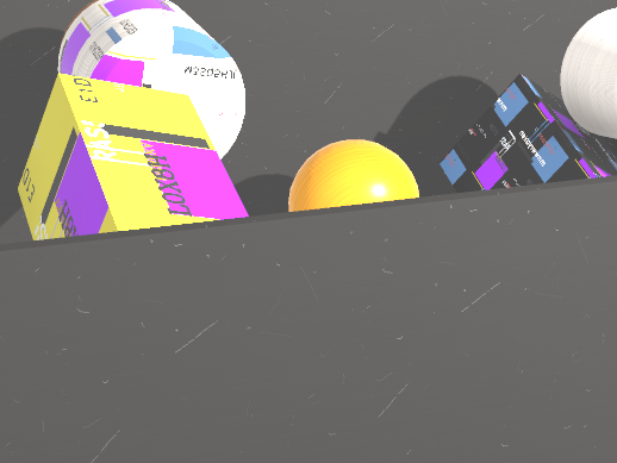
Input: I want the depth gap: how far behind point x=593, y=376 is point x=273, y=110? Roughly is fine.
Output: 34 cm
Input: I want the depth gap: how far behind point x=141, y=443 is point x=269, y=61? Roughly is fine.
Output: 38 cm
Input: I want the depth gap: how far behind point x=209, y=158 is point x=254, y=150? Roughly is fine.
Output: 27 cm
